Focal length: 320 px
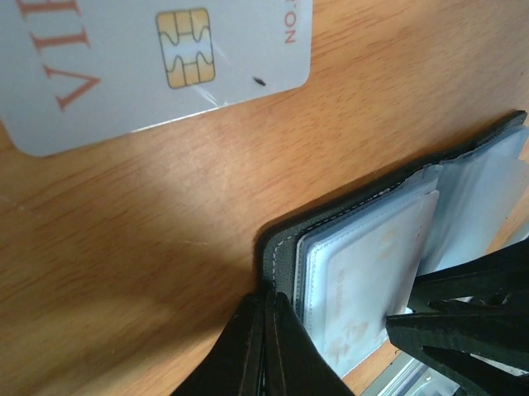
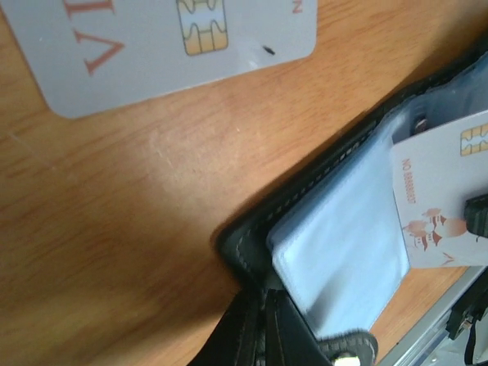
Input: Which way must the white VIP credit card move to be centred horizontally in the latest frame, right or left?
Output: right
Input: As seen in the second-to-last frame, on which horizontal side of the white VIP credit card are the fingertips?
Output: right
